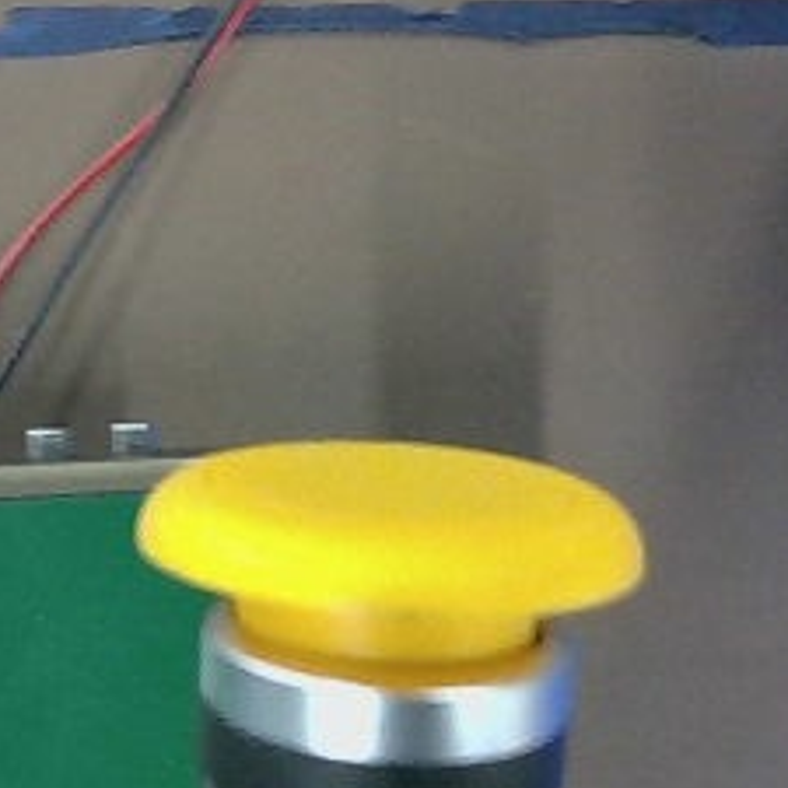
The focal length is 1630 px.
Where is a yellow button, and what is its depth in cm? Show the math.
Pixel: (362, 558)
Endpoints: (148, 558), (642, 558)
Apparent span = 642 − 148 = 494 px
Real span ≈ 4.2 cm
Distance = focal length × real span / apparent span = 1630 × 4.2 / 494 = 13.9 cm
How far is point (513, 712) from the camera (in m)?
0.128
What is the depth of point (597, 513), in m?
0.139
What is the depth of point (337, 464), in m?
0.154
